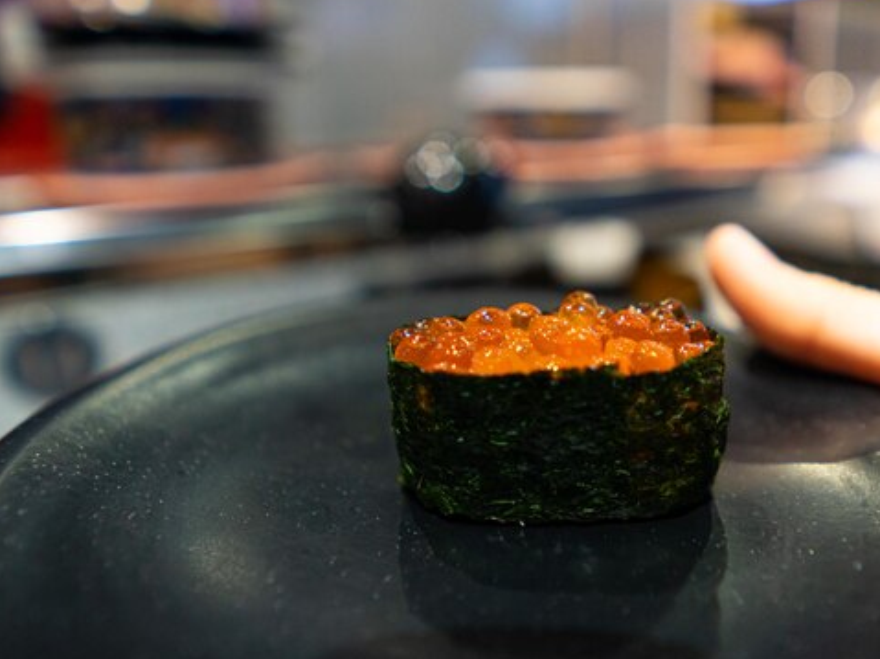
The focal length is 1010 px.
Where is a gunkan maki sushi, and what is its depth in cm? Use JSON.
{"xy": [557, 410], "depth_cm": 14.7}
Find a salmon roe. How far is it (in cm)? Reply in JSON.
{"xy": [555, 338], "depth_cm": 15.2}
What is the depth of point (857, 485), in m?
0.146
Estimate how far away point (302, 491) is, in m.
0.152
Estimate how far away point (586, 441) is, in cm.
14.8
